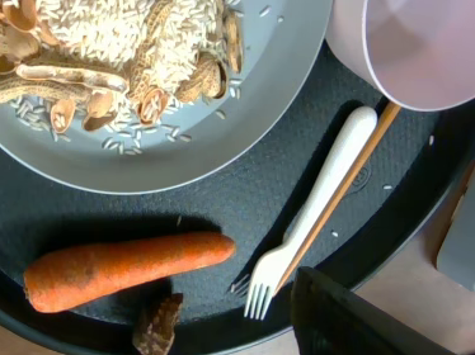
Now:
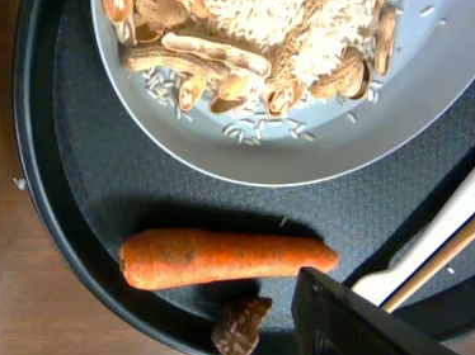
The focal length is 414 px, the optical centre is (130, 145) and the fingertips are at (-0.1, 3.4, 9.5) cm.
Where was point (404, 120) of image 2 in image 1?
[267, 109]
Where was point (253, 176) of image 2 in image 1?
[141, 184]
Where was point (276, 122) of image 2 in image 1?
[151, 130]
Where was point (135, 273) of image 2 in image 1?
[38, 299]
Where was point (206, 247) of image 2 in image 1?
[105, 260]
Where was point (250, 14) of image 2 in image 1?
[97, 36]
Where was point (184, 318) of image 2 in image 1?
[105, 329]
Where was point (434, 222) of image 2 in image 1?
[312, 194]
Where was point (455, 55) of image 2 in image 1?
[294, 47]
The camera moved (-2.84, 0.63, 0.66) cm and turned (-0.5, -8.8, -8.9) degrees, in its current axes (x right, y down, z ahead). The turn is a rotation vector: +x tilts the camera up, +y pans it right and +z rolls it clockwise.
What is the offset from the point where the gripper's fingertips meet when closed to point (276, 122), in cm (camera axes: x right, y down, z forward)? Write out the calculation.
In image 1: (151, 130)
Lens distortion: small
With the camera's turn undone = (151, 130) rotated by (0.5, 8.8, 8.9) degrees = (218, 135)
Disparity in x = 218 - 276 = -58 px
Pixels from centre = 218 - 130 = 88 px
Depth = (focal length * move right - pixels from centre * move ahead) / disparity = (414 * (-2.84) - 88 * 0.66) / (-58) = (-1175.76 - 58.08) / (-58) = -1233.84 / (-58) = 21.3 cm
Right of the camera = (x - centre x) * depth / focal length = (276 - 130) * 21.3 / 414 = 7.5 cm
Down from the camera = (y - centre y) * depth / focal length = (122 - 145) * 21.3 / 414 = -1.2 cm
From the fingertips = (right, down, depth) - fingertips = (7.5, -1.2, 21.3) - (-0.1, 3.4, 9.5) = (7.6, -4.6, 11.8) cm
Between the fingers? no
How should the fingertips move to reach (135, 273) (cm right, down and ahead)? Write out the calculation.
In image 1: (38, 299)
Lens distortion: small
With the camera's turn undone = (38, 299) rotated by (0.5, 8.8, 8.9) degrees = (81, 280)
Disparity in x = 81 - 135 = -54 px
Pixels from centre = 81 - 130 = -49 px
Depth = (focal length * move right - pixels from centre * move ahead) / disparity = (414 * (-2.84) - (-49) * 0.66) / (-54) = (-1175.76 - (-32.34)) / (-54) = -1143.42 / (-54) = 21.2 cm
Right of the camera = (x - centre x) * depth / focal length = (135 - 130) * 21.2 / 414 = 0.3 cm
Down from the camera = (y - centre y) * depth / focal length = (273 - 145) * 21.2 / 414 = 6.6 cm
From the fingertips = (right, down, depth) - fingertips = (0.3, 6.6, 21.2) - (-0.1, 3.4, 9.5) = (0.4, 3.2, 11.7) cm
Between the fingers? no
